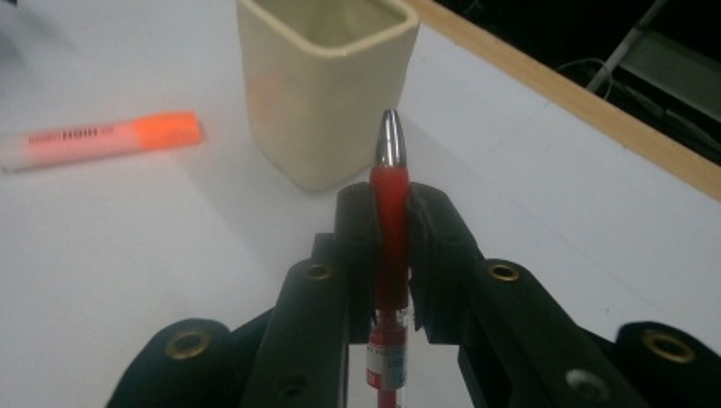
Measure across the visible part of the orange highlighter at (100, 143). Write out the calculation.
Actual span ≈ 2.3 cm
Edges: (98, 124), (103, 158)
Apparent span = √((103 − 98)² + (158 − 124)²) = 34 px
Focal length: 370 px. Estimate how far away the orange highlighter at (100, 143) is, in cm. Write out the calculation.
Depth = focal length × actual span ÷ apparent span = 370 × 2.3 ÷ 34 = 25.0 cm
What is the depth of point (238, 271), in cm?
21.5
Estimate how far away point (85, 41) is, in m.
0.32
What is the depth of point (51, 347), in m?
0.18
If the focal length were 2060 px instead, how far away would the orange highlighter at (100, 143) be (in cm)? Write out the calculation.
Depth = focal length × actual span ÷ apparent span = 2060 × 2.3 ÷ 34 = 139.4 cm
